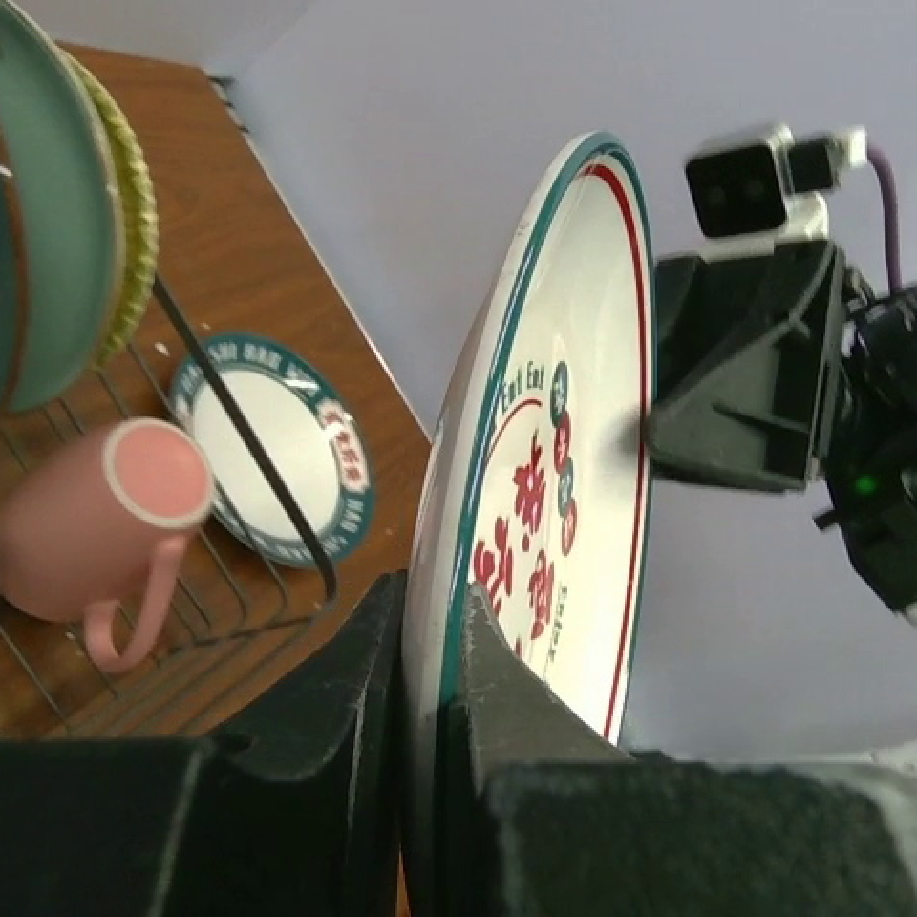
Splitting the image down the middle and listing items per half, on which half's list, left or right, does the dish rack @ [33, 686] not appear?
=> right
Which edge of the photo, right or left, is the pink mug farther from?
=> right
